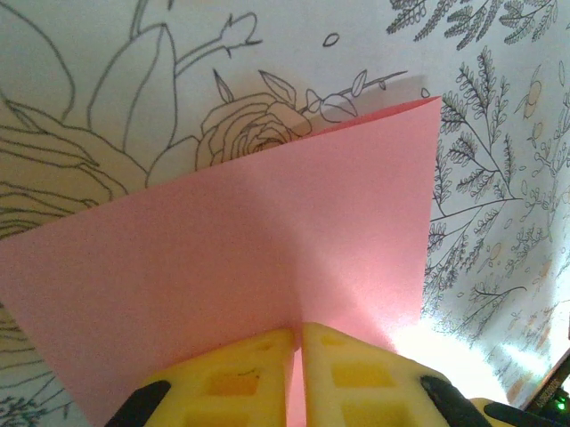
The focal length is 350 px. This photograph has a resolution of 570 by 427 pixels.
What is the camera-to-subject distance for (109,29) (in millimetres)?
48

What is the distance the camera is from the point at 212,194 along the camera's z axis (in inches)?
2.52

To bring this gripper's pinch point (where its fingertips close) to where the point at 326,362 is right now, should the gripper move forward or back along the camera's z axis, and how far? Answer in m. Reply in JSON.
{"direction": "back", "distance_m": 0.024}

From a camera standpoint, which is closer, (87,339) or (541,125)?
(87,339)

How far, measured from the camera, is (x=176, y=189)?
0.060 meters

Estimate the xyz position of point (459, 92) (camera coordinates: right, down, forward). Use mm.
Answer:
(50, -36, 101)

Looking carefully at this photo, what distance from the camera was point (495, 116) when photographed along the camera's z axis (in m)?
0.118

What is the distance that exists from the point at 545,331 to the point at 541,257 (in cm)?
12.0

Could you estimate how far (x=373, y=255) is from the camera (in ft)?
0.322

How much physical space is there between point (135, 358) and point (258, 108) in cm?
5.4

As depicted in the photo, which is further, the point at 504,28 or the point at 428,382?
the point at 504,28

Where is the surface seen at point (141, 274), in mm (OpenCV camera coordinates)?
(-26, 11, 61)

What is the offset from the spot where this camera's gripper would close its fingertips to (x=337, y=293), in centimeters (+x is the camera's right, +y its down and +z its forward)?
(1.2, -1.3, 0.1)

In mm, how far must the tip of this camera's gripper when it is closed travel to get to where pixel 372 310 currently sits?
29

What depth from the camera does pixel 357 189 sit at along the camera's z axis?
8.5cm

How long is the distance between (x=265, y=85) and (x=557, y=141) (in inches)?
6.35

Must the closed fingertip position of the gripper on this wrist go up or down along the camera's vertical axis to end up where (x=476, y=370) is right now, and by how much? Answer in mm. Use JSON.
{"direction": "down", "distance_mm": 60}

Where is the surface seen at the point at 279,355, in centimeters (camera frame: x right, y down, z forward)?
(-0.2, 3.0, 7.3)

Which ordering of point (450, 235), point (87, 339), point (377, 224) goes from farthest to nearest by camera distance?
point (450, 235) → point (377, 224) → point (87, 339)

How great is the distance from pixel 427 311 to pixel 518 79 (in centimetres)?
9.1

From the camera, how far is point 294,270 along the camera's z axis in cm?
8.2

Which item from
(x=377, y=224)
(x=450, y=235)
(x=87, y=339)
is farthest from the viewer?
(x=450, y=235)

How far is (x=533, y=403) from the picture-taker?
365 millimetres

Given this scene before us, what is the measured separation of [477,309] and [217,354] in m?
0.148

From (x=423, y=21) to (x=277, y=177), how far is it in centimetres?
5.4

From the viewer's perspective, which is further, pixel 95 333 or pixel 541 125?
pixel 541 125

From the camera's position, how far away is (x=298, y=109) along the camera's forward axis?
0.231 feet
